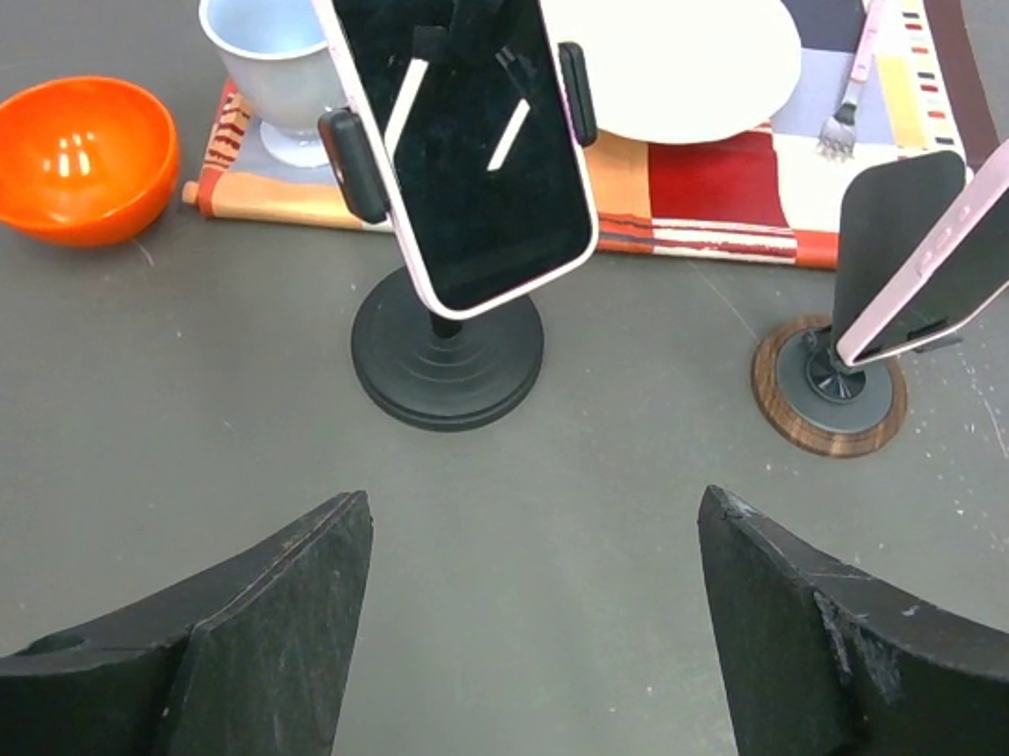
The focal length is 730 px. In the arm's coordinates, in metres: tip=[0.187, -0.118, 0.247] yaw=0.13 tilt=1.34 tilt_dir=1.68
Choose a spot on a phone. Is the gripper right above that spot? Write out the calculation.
Phone: pixel (450, 71)
Going straight down, the gripper lands at: (501, 666)
Offset right in the picture ~ -0.026 m
Offset up in the picture ~ 0.153 m
Picture right, in the arm's axes = (cos(yaw), sin(yaw)) = (cos(0.13), sin(0.13)) = (0.992, 0.130)
Picture up, in the arm's axes = (-sin(yaw), cos(yaw)) = (-0.130, 0.992)
Move = offset right * picture right + offset up * picture up = -0.026 * (0.992, 0.130) + 0.153 * (-0.130, 0.992) = (-0.046, 0.148) m
Goal = tip + move = (0.187, -0.118) + (-0.046, 0.148) = (0.141, 0.030) m
Distance to move = sqrt((-0.046)**2 + 0.148**2) = 0.155 m
Lined up (within 0.02 m)? 0.155 >= 0.02, so no
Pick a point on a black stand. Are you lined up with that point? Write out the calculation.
Black stand: pixel (441, 376)
Going straight down, the gripper lands at: (501, 666)
Offset right in the picture ~ -0.039 m
Offset up in the picture ~ 0.152 m
Picture right, in the arm's axes = (cos(yaw), sin(yaw)) = (cos(0.13), sin(0.13)) = (0.992, 0.130)
Picture up, in the arm's axes = (-sin(yaw), cos(yaw)) = (-0.130, 0.992)
Move = offset right * picture right + offset up * picture up = -0.039 * (0.992, 0.130) + 0.152 * (-0.130, 0.992) = (-0.058, 0.146) m
Goal = tip + move = (0.187, -0.118) + (-0.058, 0.146) = (0.129, 0.028) m
Distance to move = sqrt((-0.058)**2 + 0.146**2) = 0.157 m
Lined up (within 0.02 m)? 0.157 >= 0.02, so no
